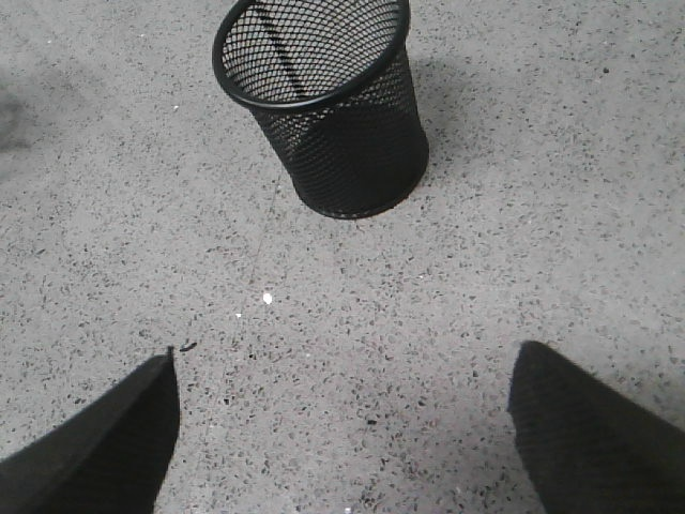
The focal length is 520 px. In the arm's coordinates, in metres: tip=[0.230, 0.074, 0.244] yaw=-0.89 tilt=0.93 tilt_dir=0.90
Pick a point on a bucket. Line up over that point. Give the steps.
Bucket: pixel (321, 106)
Where the gripper would land: (435, 468)
Gap right in the picture ≈ -0.016 m
Gap up in the picture ≈ 0.121 m
Picture right, in the arm's axes = (cos(yaw), sin(yaw)) = (cos(-0.89), sin(-0.89)) = (0.629, -0.777)
Picture up, in the arm's axes = (-sin(yaw), cos(yaw)) = (0.777, 0.629)
Move = gap right * picture right + gap up * picture up = -0.016 * (0.629, -0.777) + 0.121 * (0.777, 0.629) = (0.084, 0.089) m
Target = tip + move = (0.230, 0.074) + (0.084, 0.089) = (0.314, 0.163) m
Distance to move = sqrt(0.084^2 + 0.089^2) = 0.122 m
Lined up already (within 0.02 m)? 0.122 >= 0.02, so no
